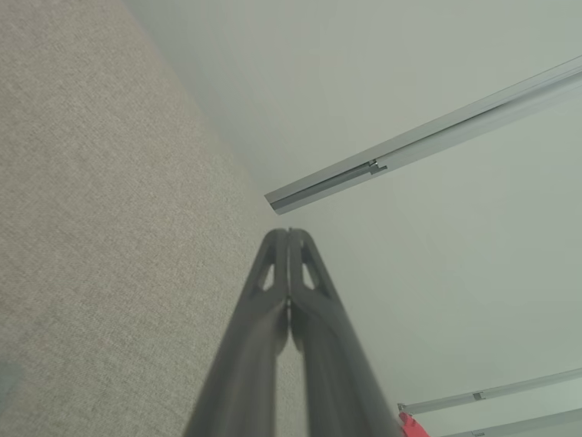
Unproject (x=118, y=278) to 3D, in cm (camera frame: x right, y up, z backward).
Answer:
(-9.1, -3.2, -20.6)

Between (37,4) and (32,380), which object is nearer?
(32,380)

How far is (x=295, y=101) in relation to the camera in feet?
2.07

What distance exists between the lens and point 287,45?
0.57 metres

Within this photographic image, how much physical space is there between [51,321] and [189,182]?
15.1 cm

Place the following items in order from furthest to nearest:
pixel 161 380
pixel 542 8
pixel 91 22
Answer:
1. pixel 542 8
2. pixel 91 22
3. pixel 161 380

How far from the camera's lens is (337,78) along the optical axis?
59.8 cm

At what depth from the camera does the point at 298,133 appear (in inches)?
26.38

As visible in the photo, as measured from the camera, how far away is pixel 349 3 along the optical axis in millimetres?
526

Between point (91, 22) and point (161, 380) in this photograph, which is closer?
point (161, 380)

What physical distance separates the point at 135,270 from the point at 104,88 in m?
0.13

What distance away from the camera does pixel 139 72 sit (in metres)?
0.30

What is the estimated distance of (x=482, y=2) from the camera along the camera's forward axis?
0.52 metres

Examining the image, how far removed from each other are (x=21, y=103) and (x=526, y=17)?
635mm

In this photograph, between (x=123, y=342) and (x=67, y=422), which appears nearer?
(x=67, y=422)

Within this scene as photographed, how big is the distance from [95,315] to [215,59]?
1.653 feet

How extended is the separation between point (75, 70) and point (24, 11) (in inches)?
1.60

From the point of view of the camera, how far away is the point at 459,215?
2.480 feet

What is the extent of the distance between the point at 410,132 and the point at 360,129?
9.0cm

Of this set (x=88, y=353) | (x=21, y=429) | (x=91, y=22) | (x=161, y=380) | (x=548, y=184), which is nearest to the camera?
(x=21, y=429)

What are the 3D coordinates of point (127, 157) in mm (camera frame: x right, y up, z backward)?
(-105, 39, -243)

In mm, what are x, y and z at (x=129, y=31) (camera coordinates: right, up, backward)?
(-137, 157, -309)

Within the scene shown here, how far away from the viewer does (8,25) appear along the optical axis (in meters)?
0.20
